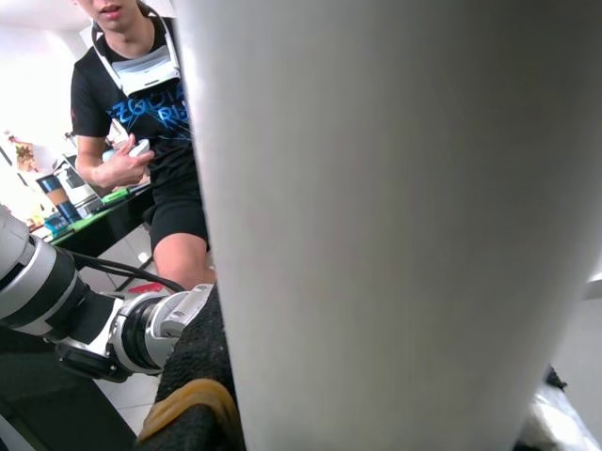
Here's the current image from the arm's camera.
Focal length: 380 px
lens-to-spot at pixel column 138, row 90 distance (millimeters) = 1100
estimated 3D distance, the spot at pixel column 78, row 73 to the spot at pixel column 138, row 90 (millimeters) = 178
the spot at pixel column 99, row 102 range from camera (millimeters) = 1116
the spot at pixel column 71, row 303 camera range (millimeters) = 310
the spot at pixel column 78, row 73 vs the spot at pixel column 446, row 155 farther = spot at pixel column 78, row 73
